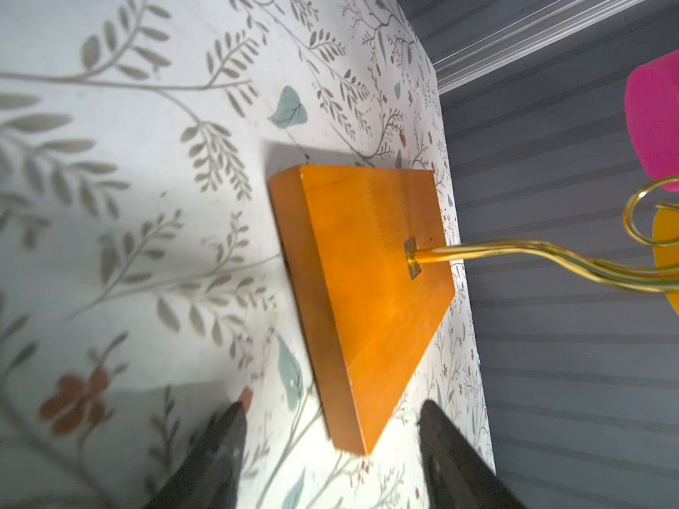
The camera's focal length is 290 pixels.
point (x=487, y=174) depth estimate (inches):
20
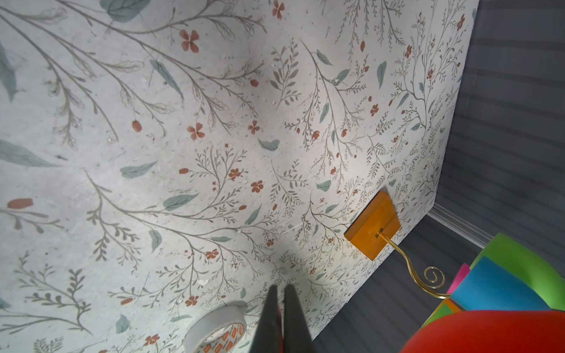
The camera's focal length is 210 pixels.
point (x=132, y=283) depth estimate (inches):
8
